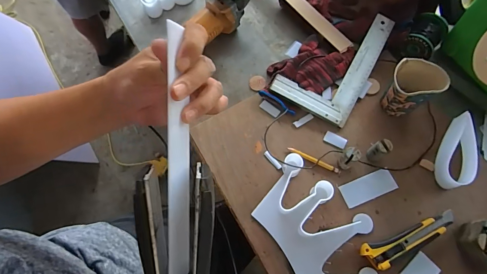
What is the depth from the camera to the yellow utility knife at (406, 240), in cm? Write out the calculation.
Edge pixels: (360, 255), (453, 217)
Actual span across the view ≈ 15.6 cm
Span in the image = √((453 − 360)² + (255 − 217)²) = 100 px
Focal length ≈ 300 px
Depth = focal length × actual span / span in the image = 300 × 15.6 / 100 = 46.8 cm
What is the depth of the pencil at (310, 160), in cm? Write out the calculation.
Edge pixels: (287, 148), (339, 172)
Actual span across the view ≈ 10.0 cm
Span in the image = √((339 − 287)² + (172 − 148)²) = 57 px
Depth = focal length × actual span / span in the image = 300 × 10.0 / 57 = 52.6 cm
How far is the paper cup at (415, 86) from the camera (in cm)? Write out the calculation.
Edge pixels: (381, 106), (443, 69)
Actual span across the view ≈ 12.4 cm
Span in the image = √((443 − 381)² + (106 − 69)²) = 72 px
Depth = focal length × actual span / span in the image = 300 × 12.4 / 72 = 51.7 cm
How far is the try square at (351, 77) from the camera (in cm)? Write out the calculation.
Edge pixels: (379, 13), (324, 119)
Actual span across the view ≈ 23.3 cm
Span in the image = √((379 − 324)² + (119 − 13)²) = 119 px
Depth = focal length × actual span / span in the image = 300 × 23.3 / 119 = 58.7 cm
